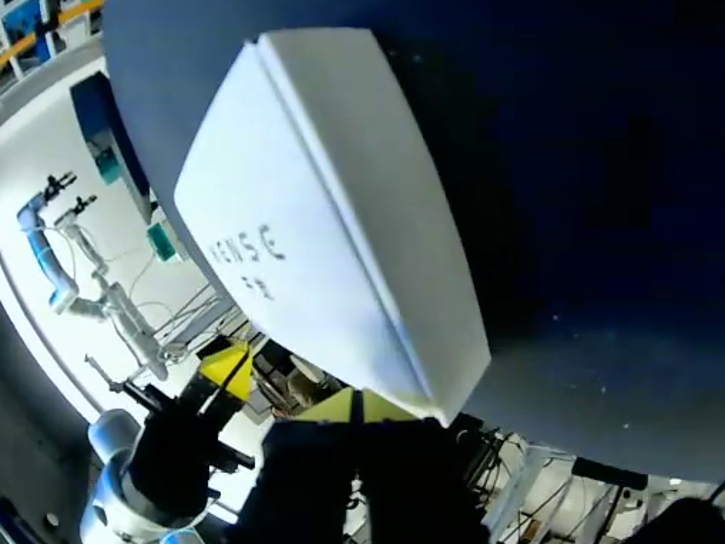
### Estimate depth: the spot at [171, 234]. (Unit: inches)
91 inches.

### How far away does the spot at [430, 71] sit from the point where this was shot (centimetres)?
7 centimetres.

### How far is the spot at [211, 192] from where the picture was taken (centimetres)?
13 centimetres.

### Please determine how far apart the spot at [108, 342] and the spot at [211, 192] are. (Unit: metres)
2.80 metres.

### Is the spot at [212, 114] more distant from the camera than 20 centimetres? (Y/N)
N.

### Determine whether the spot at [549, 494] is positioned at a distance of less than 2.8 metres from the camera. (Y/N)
Y.

